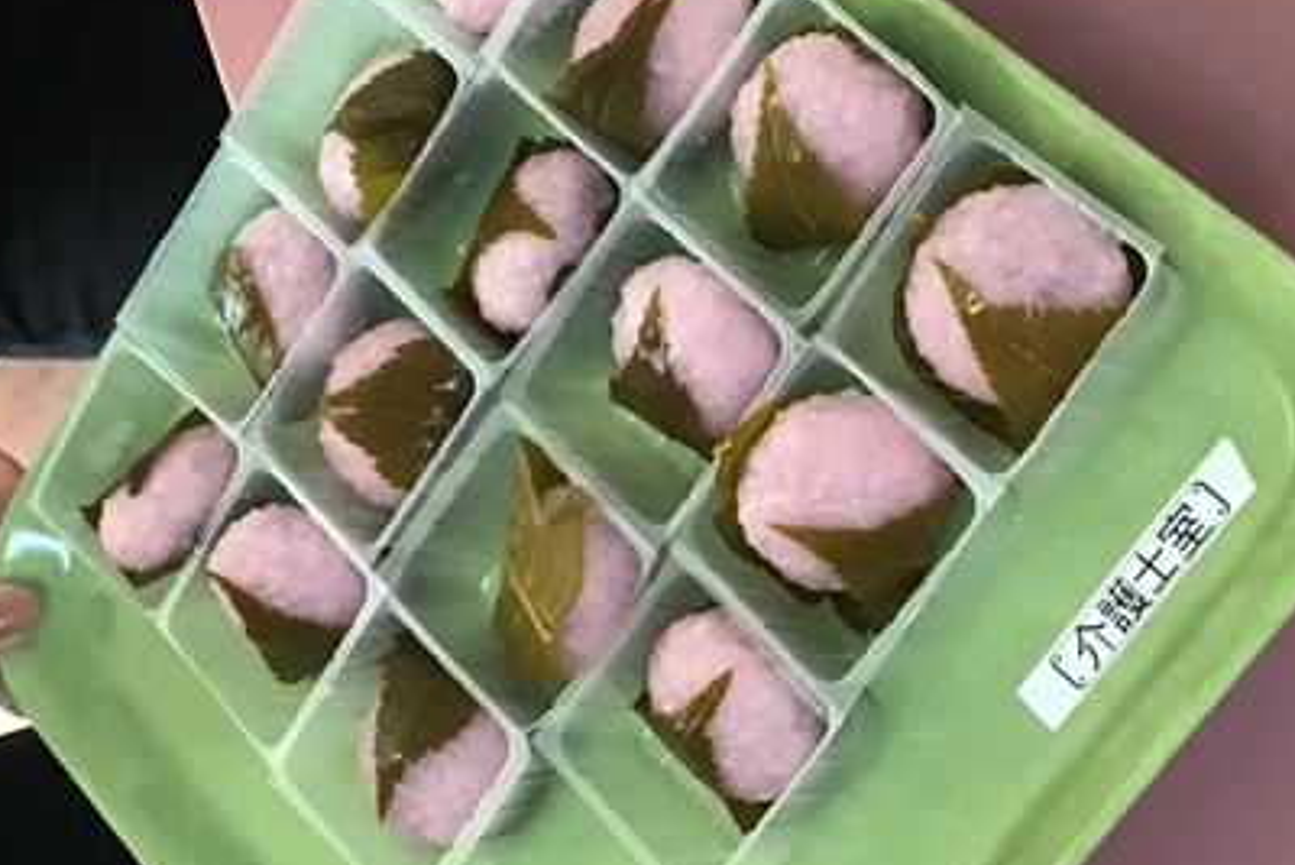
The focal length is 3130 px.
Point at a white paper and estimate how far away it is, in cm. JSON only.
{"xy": [1137, 584], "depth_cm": 67.9}
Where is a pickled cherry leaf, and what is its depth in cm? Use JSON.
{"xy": [542, 565], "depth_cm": 73.5}
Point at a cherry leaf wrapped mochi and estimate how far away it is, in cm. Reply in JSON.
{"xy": [1011, 302], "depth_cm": 67.8}
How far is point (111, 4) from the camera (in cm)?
104.6
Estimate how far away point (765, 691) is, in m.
0.709
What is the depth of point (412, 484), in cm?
76.6
